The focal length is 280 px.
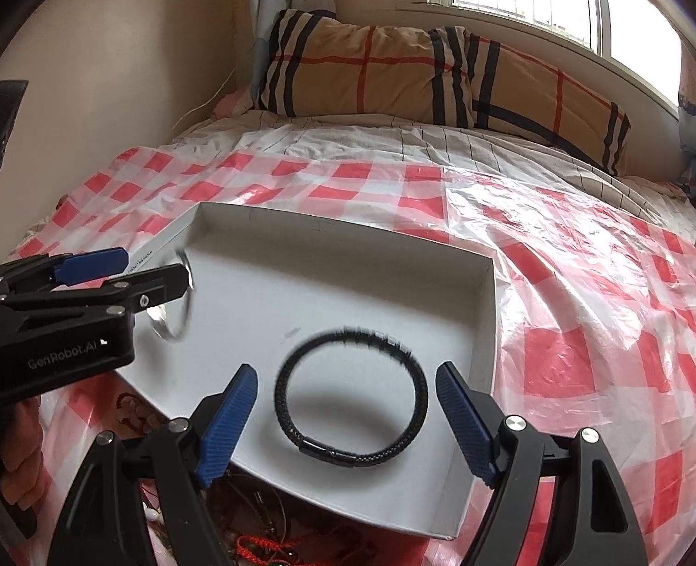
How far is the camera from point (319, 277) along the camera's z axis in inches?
8.89

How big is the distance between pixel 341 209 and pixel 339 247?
0.300ft

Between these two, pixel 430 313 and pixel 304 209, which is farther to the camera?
pixel 304 209

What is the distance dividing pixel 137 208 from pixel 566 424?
1.801ft

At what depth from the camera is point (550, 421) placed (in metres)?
0.121

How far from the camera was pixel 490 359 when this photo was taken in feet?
0.445

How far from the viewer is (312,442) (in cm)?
12.6

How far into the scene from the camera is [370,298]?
0.209 m

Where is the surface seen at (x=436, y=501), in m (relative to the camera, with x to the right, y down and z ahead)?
(0.046, 0.111, 0.106)

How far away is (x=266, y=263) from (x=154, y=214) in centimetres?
24.3

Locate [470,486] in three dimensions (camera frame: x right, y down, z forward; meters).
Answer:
(0.052, 0.084, 0.087)

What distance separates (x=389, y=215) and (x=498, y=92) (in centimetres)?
66.1

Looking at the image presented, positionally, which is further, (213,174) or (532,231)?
(213,174)

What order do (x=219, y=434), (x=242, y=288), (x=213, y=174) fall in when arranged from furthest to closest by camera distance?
(x=213, y=174)
(x=242, y=288)
(x=219, y=434)

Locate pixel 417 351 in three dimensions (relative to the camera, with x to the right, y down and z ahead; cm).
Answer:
(4.5, 4.4, 17.5)

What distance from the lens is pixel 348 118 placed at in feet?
2.228

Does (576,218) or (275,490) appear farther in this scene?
(576,218)

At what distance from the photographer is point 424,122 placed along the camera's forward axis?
2.132ft

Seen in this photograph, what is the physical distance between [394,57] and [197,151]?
571 millimetres

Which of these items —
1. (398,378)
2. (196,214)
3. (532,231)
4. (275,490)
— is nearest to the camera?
(275,490)

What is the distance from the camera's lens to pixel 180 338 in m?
0.182

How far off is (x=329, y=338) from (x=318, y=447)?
6.9 cm

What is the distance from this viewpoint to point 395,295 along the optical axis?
0.211 metres
